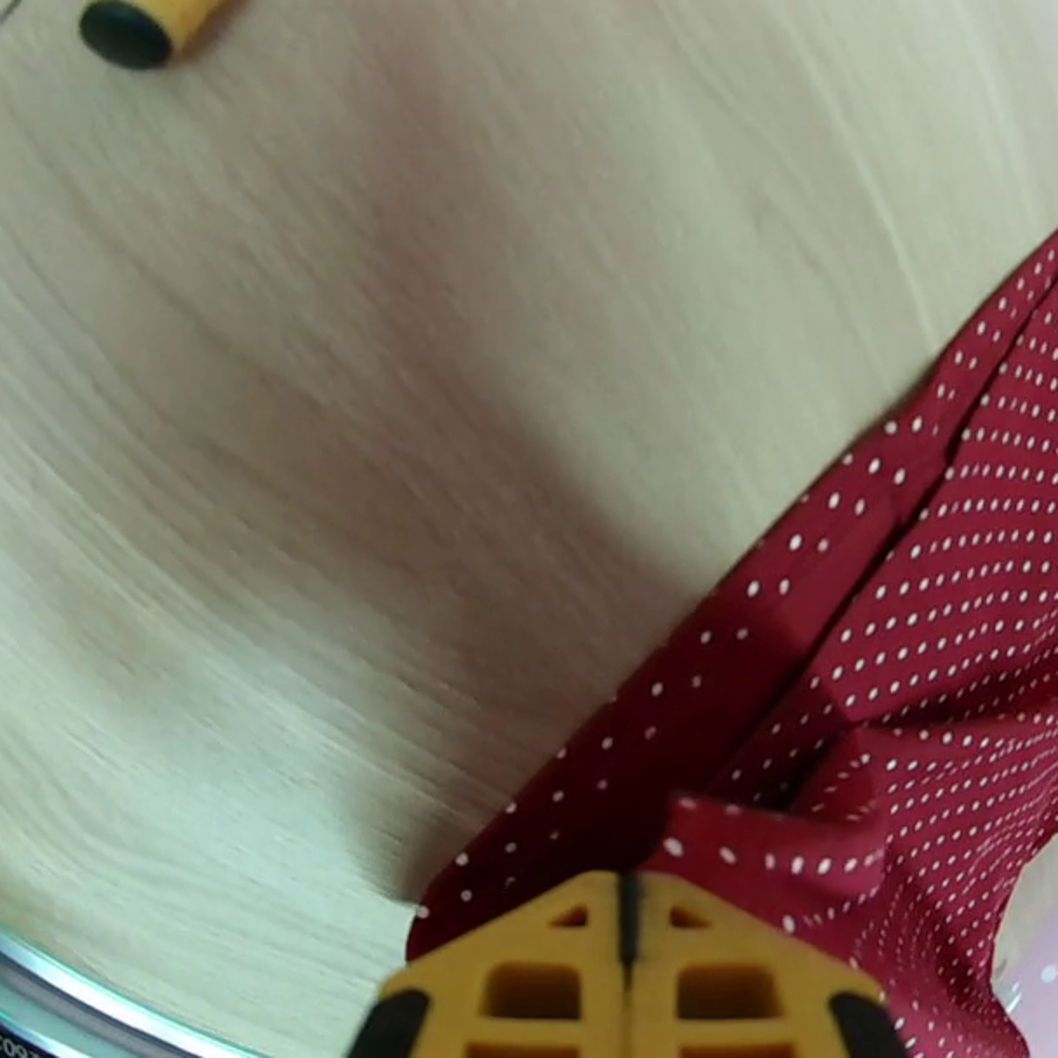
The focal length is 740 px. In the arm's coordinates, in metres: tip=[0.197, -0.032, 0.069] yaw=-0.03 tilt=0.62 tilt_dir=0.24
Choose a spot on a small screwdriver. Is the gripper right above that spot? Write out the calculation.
Small screwdriver: pixel (136, 35)
Going straight down, the gripper lands at: (448, 704)
Offset right in the image ≈ -0.052 m
Offset up in the image ≈ 0.123 m
Image right, in the arm's axes = (cos(yaw), sin(yaw)) = (cos(-0.03), sin(-0.03)) = (1.000, -0.030)
Image up, in the arm's axes = (-sin(yaw), cos(yaw)) = (0.030, 1.000)
Move = offset right * image right + offset up * image up = -0.052 * (1.000, -0.030) + 0.123 * (0.030, 1.000) = (-0.048, 0.125) m
New position = tip + move = (0.197, -0.032) + (-0.048, 0.125) = (0.149, 0.093) m
Length of the move = sqrt((-0.048)^2 + 0.125^2) = 0.134 m
Lined up (within 0.02 m)? 0.134 >= 0.02, so no
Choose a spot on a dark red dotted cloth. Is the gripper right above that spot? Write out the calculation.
Dark red dotted cloth: pixel (884, 710)
Going straight down, the gripper lands at: (448, 704)
Offset right in the image ≈ 0.136 m
Offset up in the image ≈ -0.045 m
Image right, in the arm's axes = (cos(yaw), sin(yaw)) = (cos(-0.03), sin(-0.03)) = (1.000, -0.030)
Image up, in the arm's axes = (-sin(yaw), cos(yaw)) = (0.030, 1.000)
Move = offset right * image right + offset up * image up = 0.136 * (1.000, -0.030) + (-0.045) * (0.030, 1.000) = (0.135, -0.049) m
New position = tip + move = (0.197, -0.032) + (0.135, -0.049) = (0.332, -0.081) m
Length of the move = sqrt(0.135^2 + (-0.049)^2) = 0.144 m
Lined up (within 0.02 m)? 0.144 >= 0.02, so no
